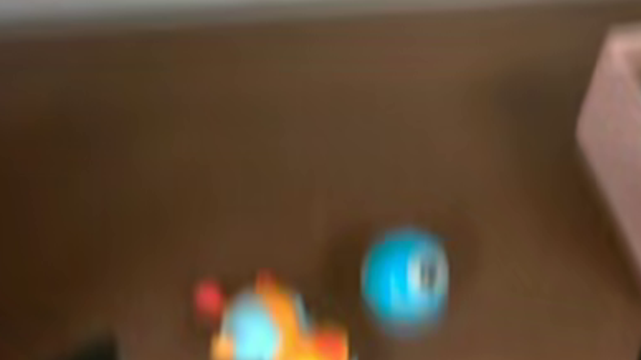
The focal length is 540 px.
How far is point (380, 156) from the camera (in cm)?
46.9
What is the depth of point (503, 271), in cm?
39.3
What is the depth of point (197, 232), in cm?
43.1
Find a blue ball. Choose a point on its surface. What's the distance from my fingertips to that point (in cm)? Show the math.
Where the fingertips would meet: pixel (380, 359), depth ~ 9.5 cm
Blue ball: pixel (405, 266), depth ~ 33.5 cm
Forward = object depth - fingertip depth = 33.5 - 9.5 = 24.0 cm
Right of the fingertips ~ 1.3 cm
Down from the fingertips ~ 2.7 cm
Distance = sqrt(forward**2 + right**2 + down**2) = sqrt(24.0**2 + 1.3**2 + 2.7**2) = 24.2 cm
